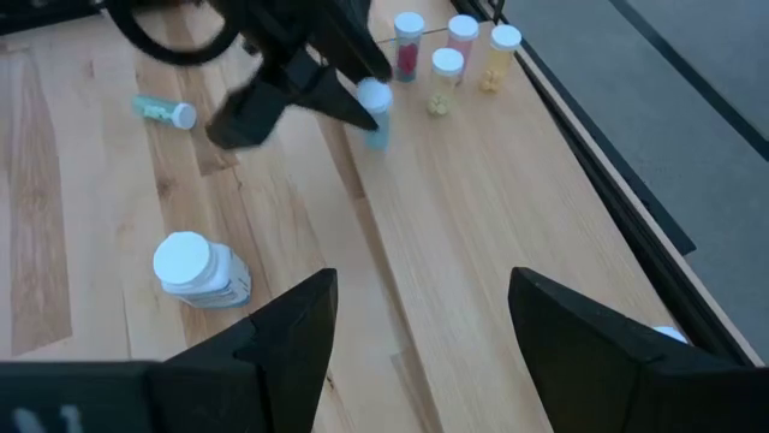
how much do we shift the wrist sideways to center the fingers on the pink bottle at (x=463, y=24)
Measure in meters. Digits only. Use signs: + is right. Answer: 0.052
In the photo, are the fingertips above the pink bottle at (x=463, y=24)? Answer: no
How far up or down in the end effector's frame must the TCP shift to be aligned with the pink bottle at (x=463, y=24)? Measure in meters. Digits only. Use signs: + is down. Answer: -0.095
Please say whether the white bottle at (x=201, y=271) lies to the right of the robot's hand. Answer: no
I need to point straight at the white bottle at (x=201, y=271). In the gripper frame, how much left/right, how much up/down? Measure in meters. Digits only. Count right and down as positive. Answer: (-0.143, 0.073)
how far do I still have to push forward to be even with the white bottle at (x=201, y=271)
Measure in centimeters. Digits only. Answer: 14.3
